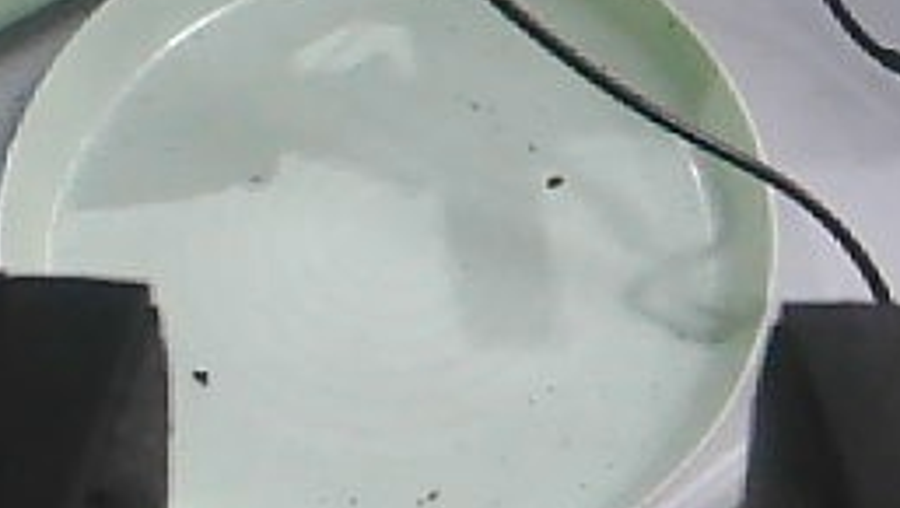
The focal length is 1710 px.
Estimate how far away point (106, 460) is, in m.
0.096
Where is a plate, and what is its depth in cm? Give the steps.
Pixel: (460, 299)
Edges: (59, 53), (647, 502)
Size in pixels = √((647 - 59)² + (502 - 53)²) = 740 px
Real size ≈ 17.9 cm
Depth = focal length × real size / size in pixels = 1710 × 17.9 / 740 = 41.4 cm
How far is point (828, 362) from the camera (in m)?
0.105
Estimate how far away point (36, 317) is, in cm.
10.8
